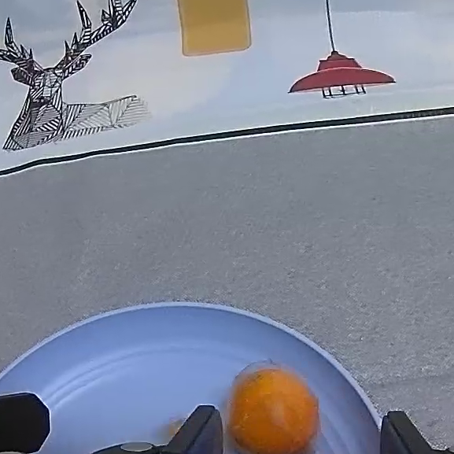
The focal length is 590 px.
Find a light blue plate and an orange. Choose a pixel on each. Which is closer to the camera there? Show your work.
Light blue plate: at (121, 373), depth: about 27.0 cm
Orange: at (274, 415), depth: about 21.9 cm
Compare the depths: 21.9 < 27.0
Closer to the camera: orange
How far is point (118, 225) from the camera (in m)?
0.350
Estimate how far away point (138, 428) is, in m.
0.254
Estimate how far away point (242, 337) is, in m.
0.269
